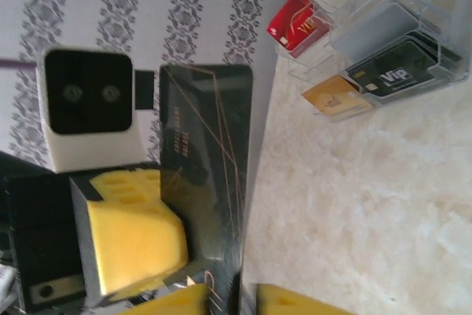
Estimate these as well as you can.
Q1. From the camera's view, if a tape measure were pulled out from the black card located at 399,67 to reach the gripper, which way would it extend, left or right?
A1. left

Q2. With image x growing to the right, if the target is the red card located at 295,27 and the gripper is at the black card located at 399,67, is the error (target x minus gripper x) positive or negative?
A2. negative

